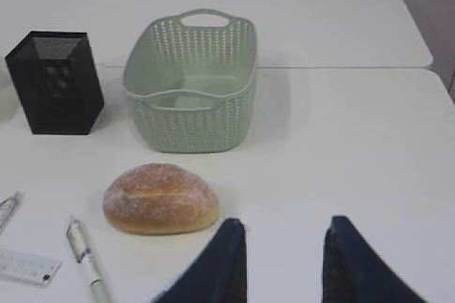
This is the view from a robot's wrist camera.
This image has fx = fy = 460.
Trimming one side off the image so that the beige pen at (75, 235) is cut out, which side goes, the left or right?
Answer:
left
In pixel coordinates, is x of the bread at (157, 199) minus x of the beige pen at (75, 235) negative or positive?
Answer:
positive
